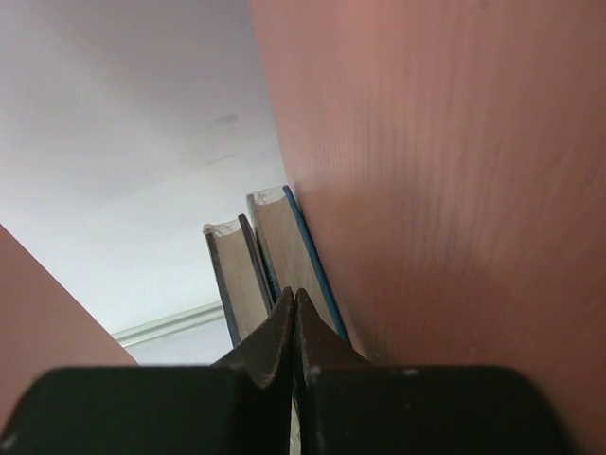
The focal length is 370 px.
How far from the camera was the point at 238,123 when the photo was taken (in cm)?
36.1

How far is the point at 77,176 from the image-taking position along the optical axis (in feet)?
1.158

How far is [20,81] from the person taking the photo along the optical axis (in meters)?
0.264

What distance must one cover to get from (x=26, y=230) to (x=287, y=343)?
427 mm

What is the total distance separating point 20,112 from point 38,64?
0.046 m

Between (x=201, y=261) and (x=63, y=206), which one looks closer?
(x=63, y=206)

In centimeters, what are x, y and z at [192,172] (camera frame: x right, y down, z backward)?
(-11.7, -6.1, -39.8)

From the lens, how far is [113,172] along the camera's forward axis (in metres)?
0.363

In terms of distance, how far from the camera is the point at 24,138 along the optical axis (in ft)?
0.989

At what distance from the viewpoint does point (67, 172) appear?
34.6 centimetres

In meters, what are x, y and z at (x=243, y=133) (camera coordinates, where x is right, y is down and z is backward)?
(-0.058, -0.096, -0.374)

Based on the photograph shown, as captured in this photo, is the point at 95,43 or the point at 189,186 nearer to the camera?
the point at 95,43

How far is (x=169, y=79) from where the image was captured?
11.79 inches

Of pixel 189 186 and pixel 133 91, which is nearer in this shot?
pixel 133 91

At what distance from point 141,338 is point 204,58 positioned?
60.6cm

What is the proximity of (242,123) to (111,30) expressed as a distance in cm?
13.5

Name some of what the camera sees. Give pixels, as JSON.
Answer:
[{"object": "pink board", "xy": [445, 171]}]

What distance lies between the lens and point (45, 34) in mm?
247
